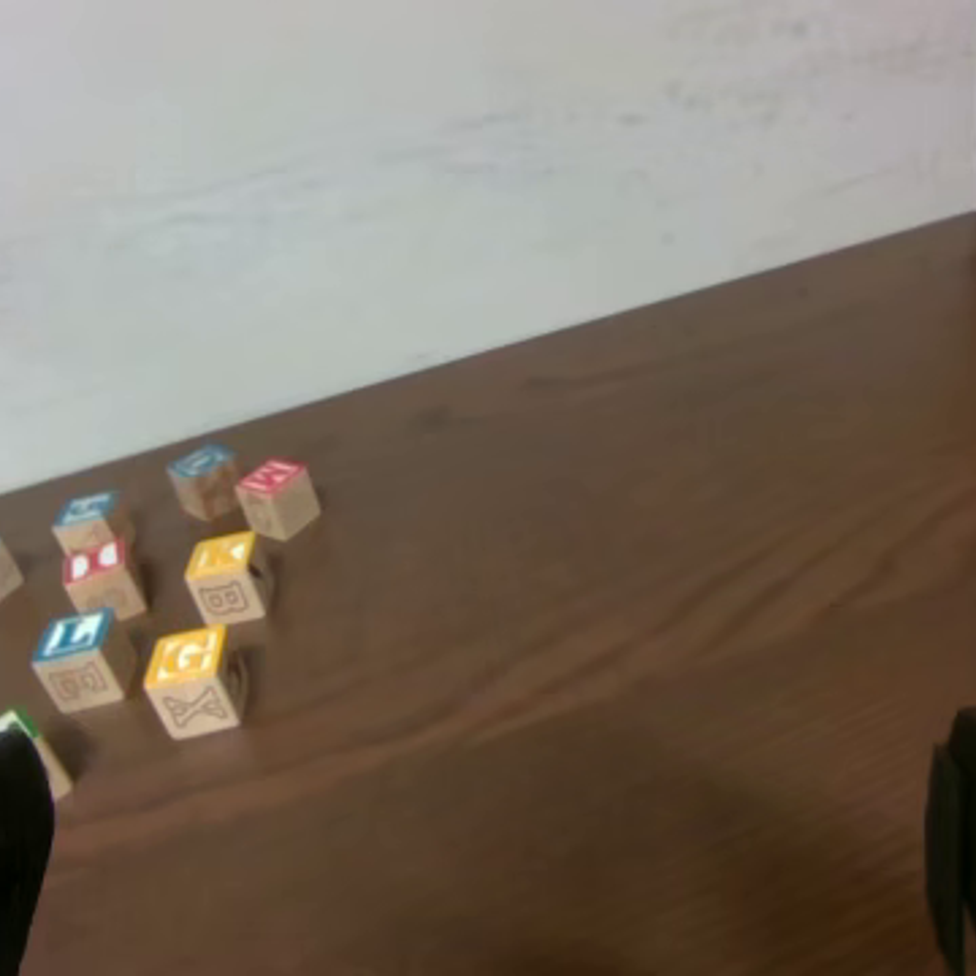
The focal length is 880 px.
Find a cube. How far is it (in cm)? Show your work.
Pixel: (82, 660)
Edge pixels: (63, 618), (106, 703)
Span in the image = √((106 - 63)² + (703 - 618)²) = 95 px
True span ≈ 4.2 cm
Distance = focal length × true span / span in the image = 880 × 4.2 / 95 = 38.9 cm
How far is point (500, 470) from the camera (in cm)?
49.0
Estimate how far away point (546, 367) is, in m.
0.592
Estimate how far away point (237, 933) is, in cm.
27.7
